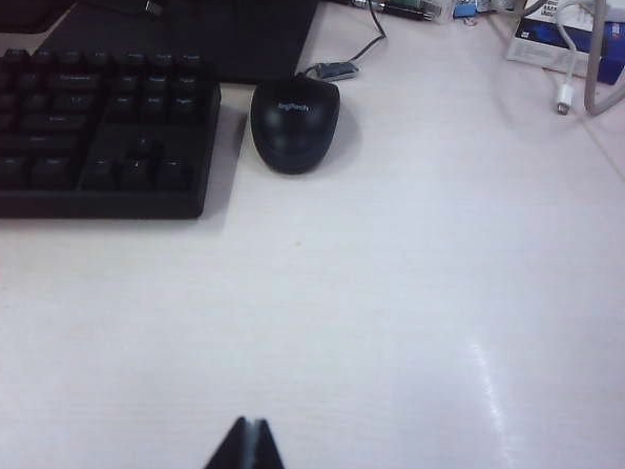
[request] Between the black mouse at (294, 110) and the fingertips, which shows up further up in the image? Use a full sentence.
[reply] In the image, the black mouse at (294, 110) appears further up.
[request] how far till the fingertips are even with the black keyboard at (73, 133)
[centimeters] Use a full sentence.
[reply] Counting only the direction the gripper points, the black keyboard at (73, 133) is ahead of the jaw tips by 21.3 centimeters.
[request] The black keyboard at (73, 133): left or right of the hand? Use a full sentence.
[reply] To bring the tool in line with the black keyboard at (73, 133), nudge it left.
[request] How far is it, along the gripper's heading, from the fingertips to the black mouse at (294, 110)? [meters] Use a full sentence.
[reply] The gripper's remaining advance to be level with the black mouse at (294, 110) is 0.250 meters.
